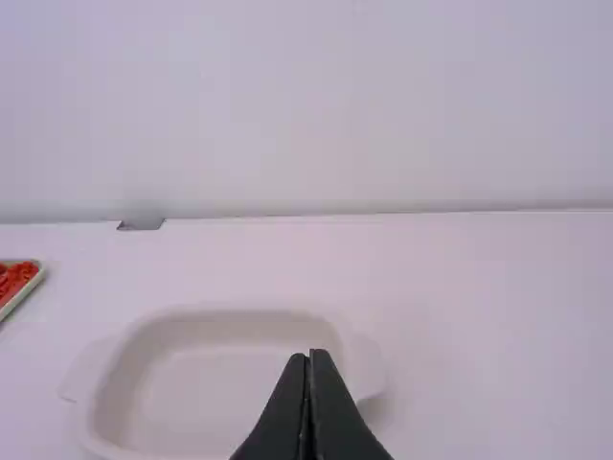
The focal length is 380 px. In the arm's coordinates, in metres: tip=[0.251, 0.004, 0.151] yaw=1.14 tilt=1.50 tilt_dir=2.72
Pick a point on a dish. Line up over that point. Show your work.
Dish: at (87, 379)
Going straight down, the gripper lands: below the picture
Gap right in the picture ≈ -0.167 m
Gap up in the picture ≈ 0.118 m
Picture right, in the arm's axes = (cos(yaw), sin(yaw)) = (cos(1.14), sin(1.14)) = (0.418, 0.909)
Picture up, in the arm's axes = (-sin(yaw), cos(yaw)) = (-0.909, 0.418)
Move = gap right · picture right + gap up · picture up = -0.167 · (0.418, 0.909) + 0.118 · (-0.909, 0.418) = (-0.177, -0.102) m
Goal = tip + move = (0.251, 0.004) + (-0.177, -0.102) = (0.074, -0.098) m
Length of the move = √((-0.177)² + (-0.102)²) = 0.204 m
Lined up to begin with (within 0.02 m)? 0.204 ≥ 0.02, so no
